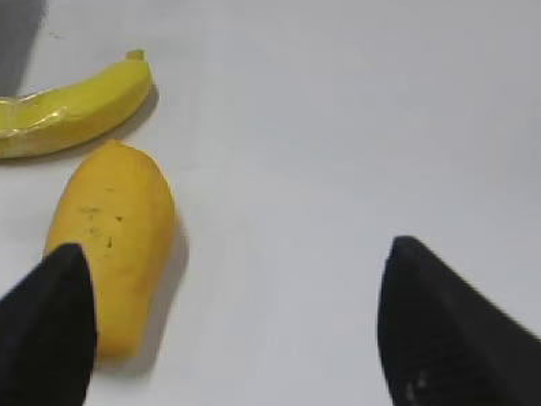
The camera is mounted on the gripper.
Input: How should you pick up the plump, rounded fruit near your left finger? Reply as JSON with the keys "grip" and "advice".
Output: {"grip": "gentle", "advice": "Open your fingers on either side of its narrower width, close them slowly around the middle, and squeeze only enough to stop it slipping so it doesn't bruise."}
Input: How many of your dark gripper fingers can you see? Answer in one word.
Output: Two
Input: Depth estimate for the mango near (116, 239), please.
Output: 31.6 centimeters
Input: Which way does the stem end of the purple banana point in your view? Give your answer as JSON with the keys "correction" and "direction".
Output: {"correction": "The banana is yellow, not purple.", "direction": "up and to the right"}
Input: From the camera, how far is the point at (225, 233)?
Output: 38.3 centimeters
